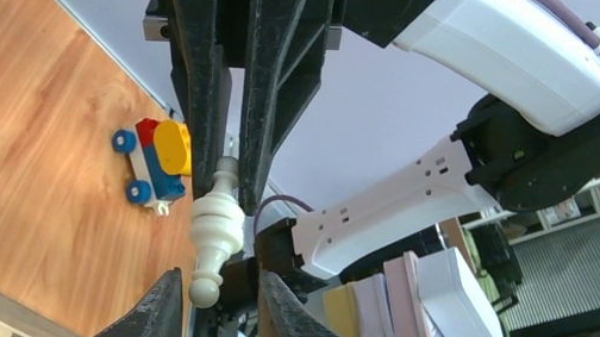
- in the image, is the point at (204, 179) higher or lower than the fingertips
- In the image, the point at (204, 179) appears higher than the fingertips.
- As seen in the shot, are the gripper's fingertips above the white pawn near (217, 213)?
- No.
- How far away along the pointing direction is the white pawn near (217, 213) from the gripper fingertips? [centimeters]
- I'd say 1 centimeter.
